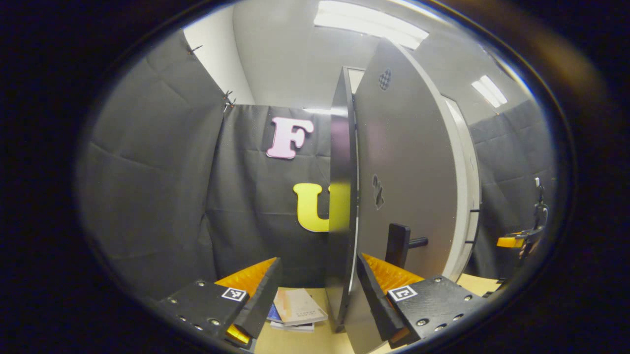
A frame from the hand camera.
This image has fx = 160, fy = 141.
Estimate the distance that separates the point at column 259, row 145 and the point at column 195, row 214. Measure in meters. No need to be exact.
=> 0.57
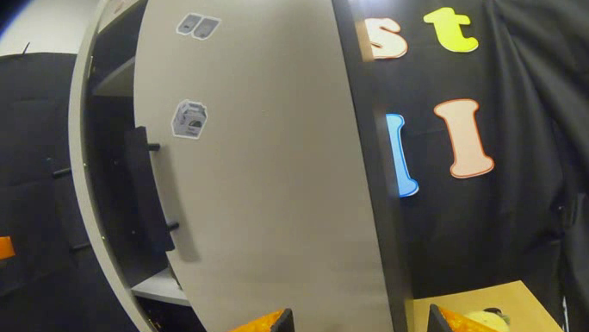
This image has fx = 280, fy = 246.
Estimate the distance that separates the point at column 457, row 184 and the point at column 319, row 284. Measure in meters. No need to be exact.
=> 0.67
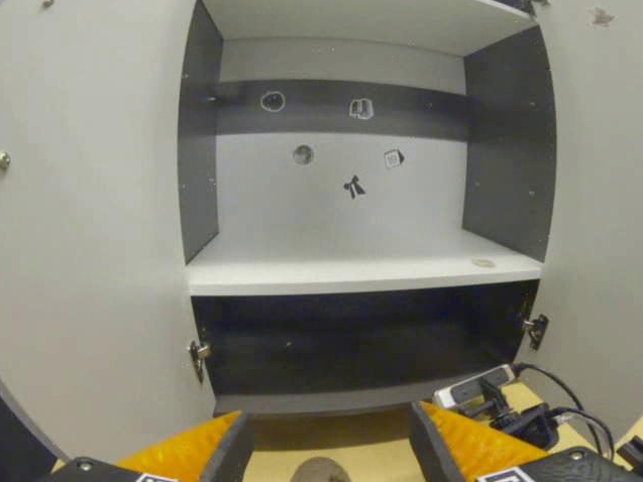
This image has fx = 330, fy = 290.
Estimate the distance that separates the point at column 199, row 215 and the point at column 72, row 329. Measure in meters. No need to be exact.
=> 0.30
